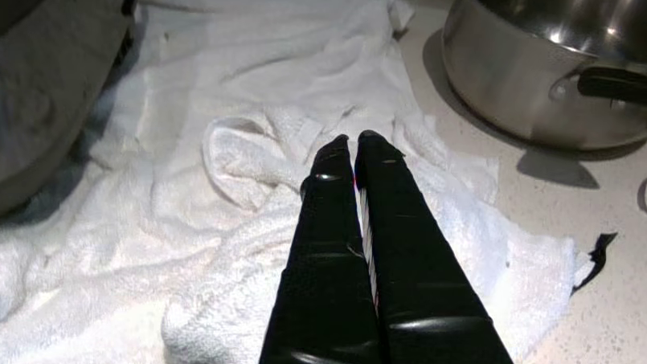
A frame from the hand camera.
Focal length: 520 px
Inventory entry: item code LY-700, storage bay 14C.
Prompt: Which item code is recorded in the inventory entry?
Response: LY-700

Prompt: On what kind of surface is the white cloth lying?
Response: The white cloth is lying on a pale, speckled countertop.

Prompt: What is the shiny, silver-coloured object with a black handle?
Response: It is a metal cooking pot.

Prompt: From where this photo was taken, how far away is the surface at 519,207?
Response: about 44 centimetres

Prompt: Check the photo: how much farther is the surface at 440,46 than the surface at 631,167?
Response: about 11 centimetres

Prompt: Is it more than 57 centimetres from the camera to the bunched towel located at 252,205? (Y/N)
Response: N

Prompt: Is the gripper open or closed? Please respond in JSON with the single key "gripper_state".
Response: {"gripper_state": "closed"}

